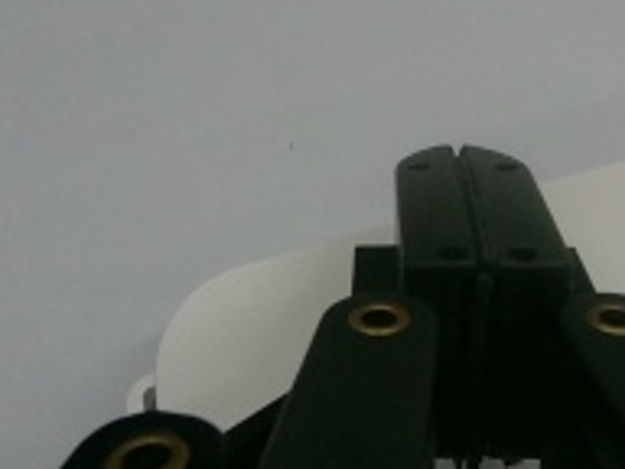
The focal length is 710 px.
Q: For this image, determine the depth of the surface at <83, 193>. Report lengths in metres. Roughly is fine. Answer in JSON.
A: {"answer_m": 0.17}
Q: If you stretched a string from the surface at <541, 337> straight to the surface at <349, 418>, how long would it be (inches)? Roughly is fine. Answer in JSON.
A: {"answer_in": 1}
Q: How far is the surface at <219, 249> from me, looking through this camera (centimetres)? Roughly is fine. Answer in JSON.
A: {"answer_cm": 16}
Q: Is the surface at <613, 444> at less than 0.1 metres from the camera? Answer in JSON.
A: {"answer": true}
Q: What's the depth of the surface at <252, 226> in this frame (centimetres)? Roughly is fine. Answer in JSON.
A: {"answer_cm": 16}
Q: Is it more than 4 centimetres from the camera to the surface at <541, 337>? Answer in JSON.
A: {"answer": true}
